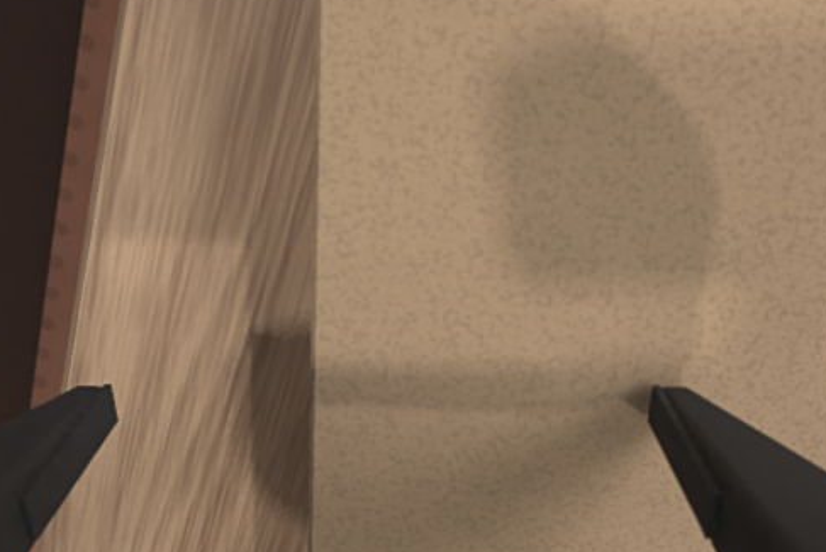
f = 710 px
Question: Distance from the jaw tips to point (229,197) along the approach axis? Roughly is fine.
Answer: 4 centimetres.

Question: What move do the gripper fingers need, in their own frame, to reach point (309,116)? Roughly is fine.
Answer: 1 centimetre left, then 3 centimetres up, then 4 centimetres forward.

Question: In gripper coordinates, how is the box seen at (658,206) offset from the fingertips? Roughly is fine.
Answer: 4 centimetres right, then 3 centimetres up, then 0 centimetres forward.

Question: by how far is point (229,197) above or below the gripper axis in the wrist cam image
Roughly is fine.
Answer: 2 centimetres up.

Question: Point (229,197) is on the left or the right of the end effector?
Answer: Left.

